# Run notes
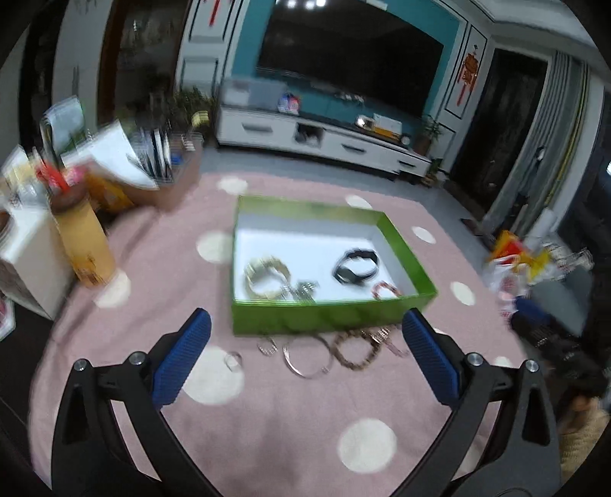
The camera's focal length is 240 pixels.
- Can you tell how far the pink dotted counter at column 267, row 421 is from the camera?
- Looks like 0.187 m.
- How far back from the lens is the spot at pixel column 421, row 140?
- The spot at pixel column 421, row 140 sits about 2.119 m away.
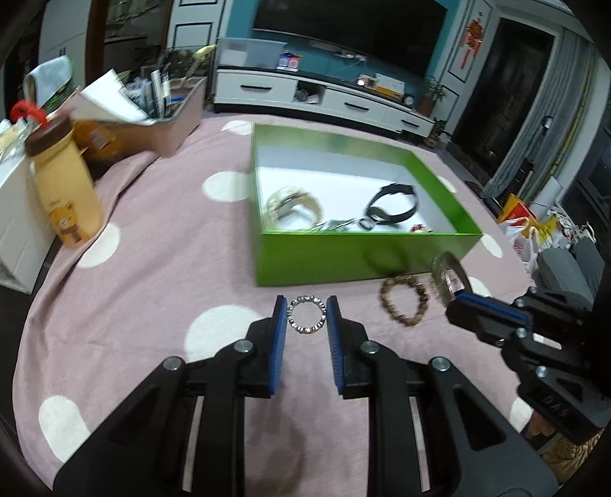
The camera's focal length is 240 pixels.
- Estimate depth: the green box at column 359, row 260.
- About 0.208 m.
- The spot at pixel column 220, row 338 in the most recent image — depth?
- Around 0.168 m.
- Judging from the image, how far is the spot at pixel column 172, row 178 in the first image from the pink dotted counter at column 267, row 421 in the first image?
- Somewhere around 0.415 m.
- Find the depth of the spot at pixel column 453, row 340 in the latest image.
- Depth: 0.212 m.
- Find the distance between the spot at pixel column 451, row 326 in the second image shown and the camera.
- It's 0.224 m away.
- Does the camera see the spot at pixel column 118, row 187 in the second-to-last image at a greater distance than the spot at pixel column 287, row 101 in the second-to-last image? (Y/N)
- N
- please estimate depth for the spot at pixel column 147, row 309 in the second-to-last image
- Its depth is about 0.240 m.
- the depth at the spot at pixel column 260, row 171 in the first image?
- Around 1.607 m.
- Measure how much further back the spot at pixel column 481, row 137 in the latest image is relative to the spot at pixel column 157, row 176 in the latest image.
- My estimate is 1.810 m.
